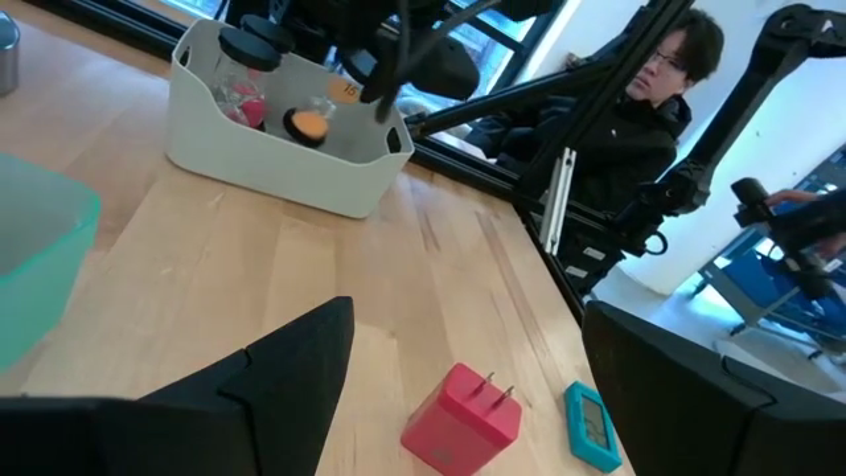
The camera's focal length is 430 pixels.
- If the gripper were to line up with the teal rectangle at x=591, y=426, would it shift left or right? Use a full sentence.
- The side of the gripper that the teal rectangle at x=591, y=426 is on is the right.
- How far is the teal rectangle at x=591, y=426 in front of your fingers, counting only the gripper's forward direction? A rough figure will do. Use a full sentence.
- The forward offset of the teal rectangle at x=591, y=426 from the gripper's fingertips along the gripper's axis is 17 centimetres.
- Find: distance between gripper tips and the red plug-shaped block at x=461, y=422. A rough figure will do. Use a full sentence.
- The straight-line distance between the gripper tips and the red plug-shaped block at x=461, y=422 is 14 centimetres.
